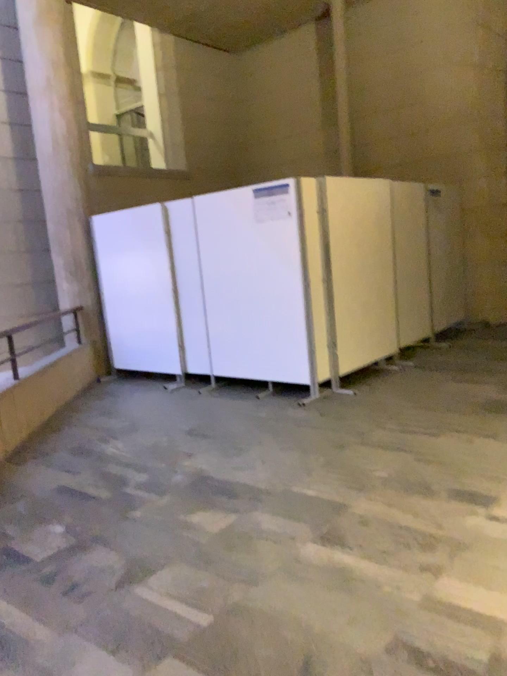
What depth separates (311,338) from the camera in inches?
194

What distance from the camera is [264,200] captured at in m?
4.98

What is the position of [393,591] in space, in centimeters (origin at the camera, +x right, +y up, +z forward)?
(55, -102, 220)

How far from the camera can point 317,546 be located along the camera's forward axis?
2.60 meters

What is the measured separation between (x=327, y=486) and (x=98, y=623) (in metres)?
1.52

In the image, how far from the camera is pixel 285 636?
2.01m

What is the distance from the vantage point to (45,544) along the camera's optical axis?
2.90 meters

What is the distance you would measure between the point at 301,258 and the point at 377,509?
2.47 metres

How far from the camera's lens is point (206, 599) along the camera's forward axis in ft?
7.49

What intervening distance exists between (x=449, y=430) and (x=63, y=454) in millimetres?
2848

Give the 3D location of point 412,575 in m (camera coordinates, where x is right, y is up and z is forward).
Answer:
(0.65, -1.00, 2.30)

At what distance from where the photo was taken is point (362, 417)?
452 centimetres

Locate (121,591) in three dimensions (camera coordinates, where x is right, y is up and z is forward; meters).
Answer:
(-0.56, -1.11, 2.40)

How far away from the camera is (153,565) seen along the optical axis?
259 centimetres

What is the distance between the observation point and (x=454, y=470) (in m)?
3.34

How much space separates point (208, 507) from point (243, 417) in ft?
5.52

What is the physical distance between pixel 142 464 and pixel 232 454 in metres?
0.63

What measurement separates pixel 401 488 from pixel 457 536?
57 centimetres
